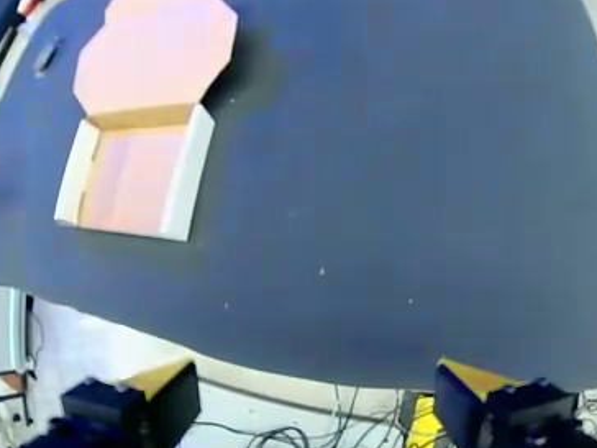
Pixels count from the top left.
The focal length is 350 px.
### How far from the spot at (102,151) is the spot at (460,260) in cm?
46.0 cm

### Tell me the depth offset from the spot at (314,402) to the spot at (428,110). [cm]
-61.3 cm

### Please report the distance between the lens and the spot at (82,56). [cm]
38.2 cm

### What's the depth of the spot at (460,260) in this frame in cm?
29.0 cm

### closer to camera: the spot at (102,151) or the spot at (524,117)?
the spot at (524,117)

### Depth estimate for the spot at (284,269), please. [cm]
32.6 cm

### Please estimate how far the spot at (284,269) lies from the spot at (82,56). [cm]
41.9 cm

